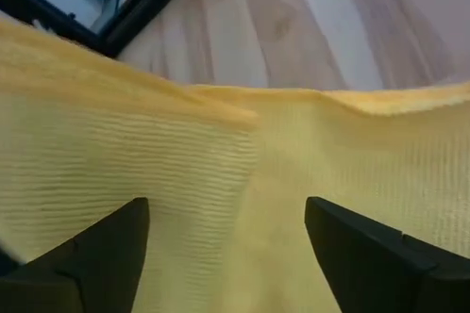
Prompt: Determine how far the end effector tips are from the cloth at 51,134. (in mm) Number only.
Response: 67

